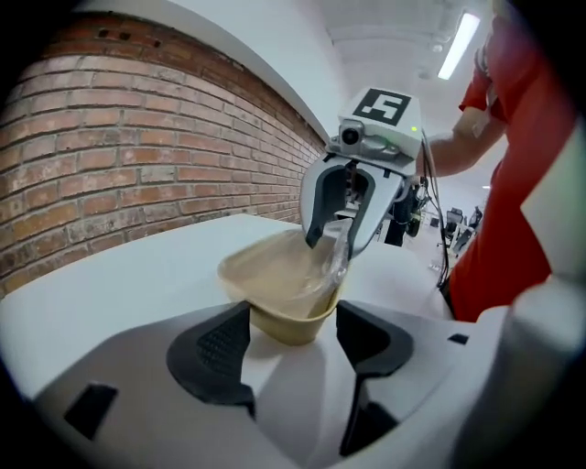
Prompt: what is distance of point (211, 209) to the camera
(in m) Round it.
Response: 0.52 m

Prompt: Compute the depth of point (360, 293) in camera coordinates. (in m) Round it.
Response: 0.18 m

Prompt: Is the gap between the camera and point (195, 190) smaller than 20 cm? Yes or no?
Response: No

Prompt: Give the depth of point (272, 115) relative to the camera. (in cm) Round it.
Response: 68 cm

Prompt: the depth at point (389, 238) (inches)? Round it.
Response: 41 in

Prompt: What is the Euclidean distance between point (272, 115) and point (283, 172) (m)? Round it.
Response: 0.38 m

